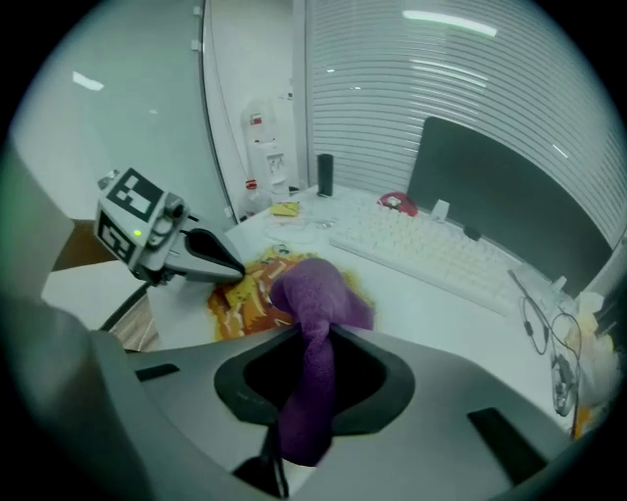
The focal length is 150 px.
[request] What's the depth of the purple cloth at pixel (311,297) in this frame? Report lengths in metres. Roughly is fine.
[reply] 0.11 metres.
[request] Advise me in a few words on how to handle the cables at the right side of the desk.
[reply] Lift gently, without snagging or tugging.
[request] What depth does the camera see the surface at (184,296) at? Report lengths in metres. Roughly is fine.
[reply] 0.19 metres.
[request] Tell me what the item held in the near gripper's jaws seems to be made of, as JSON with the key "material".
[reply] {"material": "fabric"}
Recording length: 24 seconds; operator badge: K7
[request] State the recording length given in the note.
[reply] The recording length is 24 seconds.
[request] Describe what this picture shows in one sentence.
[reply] A gripper holds a purple cloth over a white desk with a keyboard, a monitor and cables, while a second gripper with black-and-white markers reaches in from the left.
